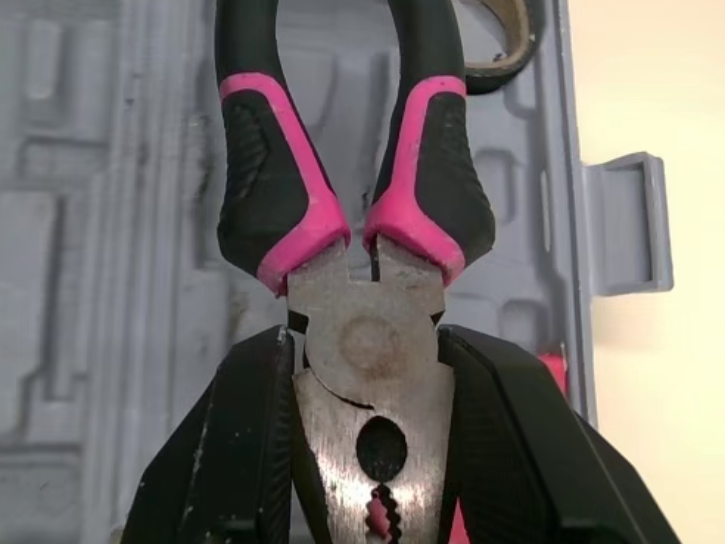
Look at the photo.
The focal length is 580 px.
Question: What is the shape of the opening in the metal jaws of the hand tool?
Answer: Roughly oval

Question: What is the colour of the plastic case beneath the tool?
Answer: Grey

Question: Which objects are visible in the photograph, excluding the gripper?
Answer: Pliers, a plastic case, a roll of tape and a partly hidden red object

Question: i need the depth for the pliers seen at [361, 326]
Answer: Around 88 millimetres.

